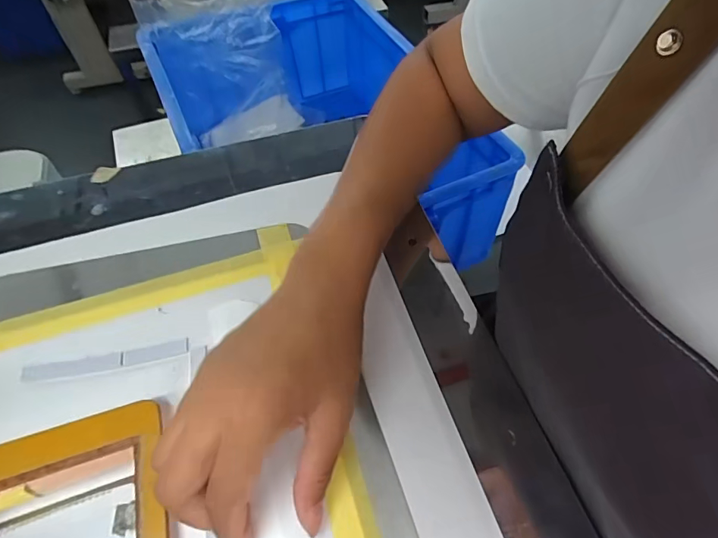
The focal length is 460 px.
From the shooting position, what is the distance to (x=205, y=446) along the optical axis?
0.24 meters

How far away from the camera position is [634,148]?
0.19 m

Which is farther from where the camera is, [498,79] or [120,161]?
[120,161]

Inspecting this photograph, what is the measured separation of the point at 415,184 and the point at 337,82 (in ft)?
2.06

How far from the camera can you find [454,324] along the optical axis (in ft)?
1.88

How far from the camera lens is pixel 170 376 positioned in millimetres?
320

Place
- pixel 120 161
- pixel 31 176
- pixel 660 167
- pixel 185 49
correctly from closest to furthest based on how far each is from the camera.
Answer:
pixel 660 167 < pixel 31 176 < pixel 185 49 < pixel 120 161

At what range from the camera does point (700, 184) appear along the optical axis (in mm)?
169

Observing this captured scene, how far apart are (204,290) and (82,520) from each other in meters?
0.15

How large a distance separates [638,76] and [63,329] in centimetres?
38.5

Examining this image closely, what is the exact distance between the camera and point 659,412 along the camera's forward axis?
184 millimetres

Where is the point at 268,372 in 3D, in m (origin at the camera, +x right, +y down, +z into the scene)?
(-0.044, 0.050, 0.241)

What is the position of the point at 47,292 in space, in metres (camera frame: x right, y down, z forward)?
(-0.231, 0.015, 0.370)

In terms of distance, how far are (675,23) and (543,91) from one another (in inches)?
4.44

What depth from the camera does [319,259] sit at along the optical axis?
0.893 feet

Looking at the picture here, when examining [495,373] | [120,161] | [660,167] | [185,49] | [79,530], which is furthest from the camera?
[120,161]

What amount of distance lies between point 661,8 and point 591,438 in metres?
0.20

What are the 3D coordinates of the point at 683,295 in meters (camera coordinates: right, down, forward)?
(0.131, 0.010, 0.176)

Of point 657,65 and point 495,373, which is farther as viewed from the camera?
point 495,373

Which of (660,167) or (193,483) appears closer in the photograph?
(660,167)

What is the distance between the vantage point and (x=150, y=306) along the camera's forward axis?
35.2cm

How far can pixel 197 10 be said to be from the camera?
66.7 centimetres

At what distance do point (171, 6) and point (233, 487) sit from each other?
67.9 centimetres
